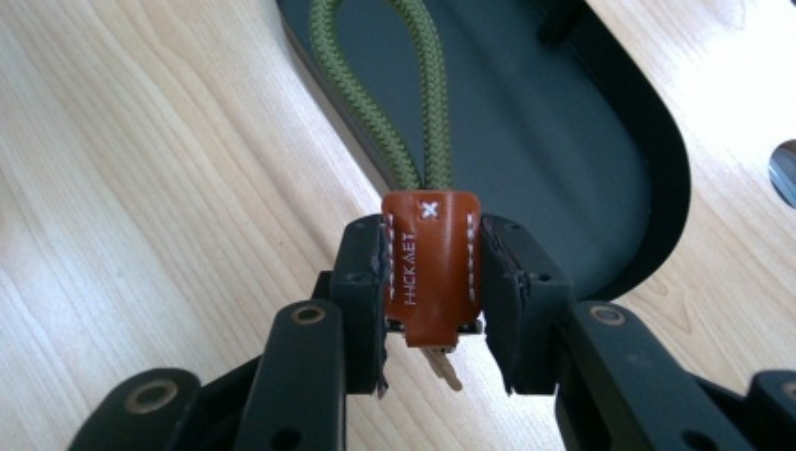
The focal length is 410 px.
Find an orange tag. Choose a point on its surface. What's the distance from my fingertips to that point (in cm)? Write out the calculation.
Where the fingertips would meet: at (429, 256), depth: about 11.2 cm
Orange tag: at (432, 218), depth: about 9.7 cm
Ahead = object depth - fingertip depth = 9.7 - 11.2 = -1.5 cm
Right of the fingertips: about 0.0 cm
Down from the fingertips: about -1.0 cm
Distance = sqrt(ahead^2 + right^2 + down^2) = sqrt((-1.5)^2 + 0.0^2 + (-1.0)^2) = 1.8 cm
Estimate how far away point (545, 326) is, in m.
0.08
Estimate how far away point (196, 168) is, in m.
0.23
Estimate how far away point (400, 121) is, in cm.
24.6
